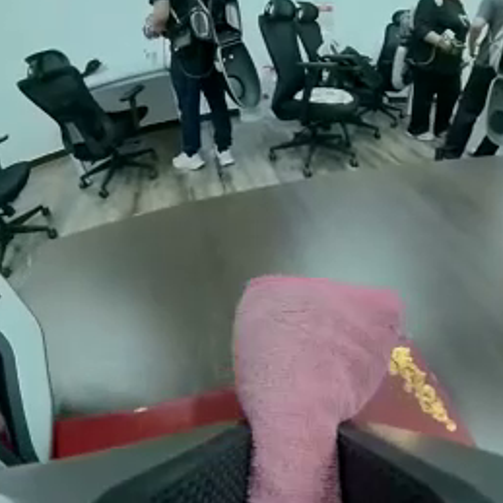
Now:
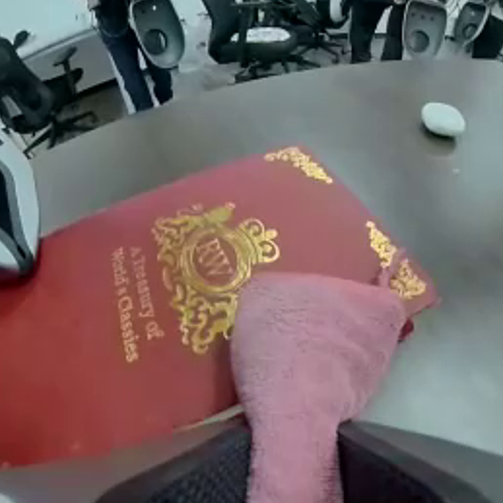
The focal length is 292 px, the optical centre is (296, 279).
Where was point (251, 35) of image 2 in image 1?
[315, 95]
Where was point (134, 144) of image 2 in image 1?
[183, 248]
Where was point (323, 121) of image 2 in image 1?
[410, 250]
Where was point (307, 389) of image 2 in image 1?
moved
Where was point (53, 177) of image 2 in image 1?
[85, 270]
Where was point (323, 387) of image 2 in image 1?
moved
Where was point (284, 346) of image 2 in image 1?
moved
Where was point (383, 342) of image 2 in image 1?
moved
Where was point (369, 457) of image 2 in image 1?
on the gripper
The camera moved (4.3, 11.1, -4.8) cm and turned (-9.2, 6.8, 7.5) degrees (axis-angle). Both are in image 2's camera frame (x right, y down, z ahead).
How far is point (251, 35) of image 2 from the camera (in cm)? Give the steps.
In image 1: (315, 95)
Lens distortion: too large to triangulate
Depth ≈ 155.6 cm
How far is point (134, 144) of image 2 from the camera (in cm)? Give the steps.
In image 1: (183, 248)
Lens distortion: too large to triangulate
Depth ≈ 33.0 cm
